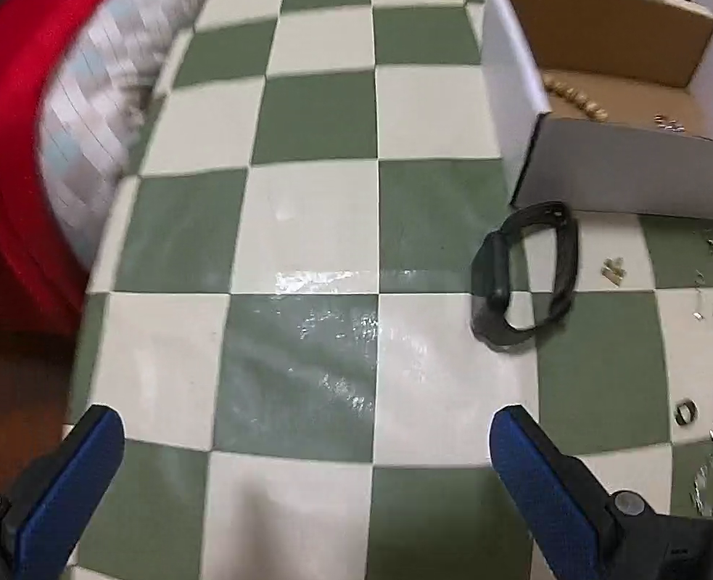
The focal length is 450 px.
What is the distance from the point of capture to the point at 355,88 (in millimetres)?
270

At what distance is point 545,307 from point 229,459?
0.17 m

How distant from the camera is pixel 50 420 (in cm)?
65.7

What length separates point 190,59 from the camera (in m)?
0.30

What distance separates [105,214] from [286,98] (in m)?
0.17

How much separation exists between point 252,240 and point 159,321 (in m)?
0.07

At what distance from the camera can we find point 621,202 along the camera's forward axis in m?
0.21

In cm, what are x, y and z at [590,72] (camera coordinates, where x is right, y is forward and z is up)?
(17.2, 25.9, 15.1)

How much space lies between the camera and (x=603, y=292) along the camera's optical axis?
206mm

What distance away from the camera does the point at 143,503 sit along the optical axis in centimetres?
18.6

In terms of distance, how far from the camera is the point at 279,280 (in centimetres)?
22.4

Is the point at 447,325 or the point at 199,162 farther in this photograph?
the point at 199,162

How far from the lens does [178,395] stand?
20.6 cm

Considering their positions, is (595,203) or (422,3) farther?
(422,3)

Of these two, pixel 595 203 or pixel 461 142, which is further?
pixel 461 142

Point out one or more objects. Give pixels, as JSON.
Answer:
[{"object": "black band", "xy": [526, 274]}]

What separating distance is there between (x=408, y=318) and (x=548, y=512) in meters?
0.14

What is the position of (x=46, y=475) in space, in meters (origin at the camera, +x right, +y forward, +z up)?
(-0.060, 0.067, -0.038)
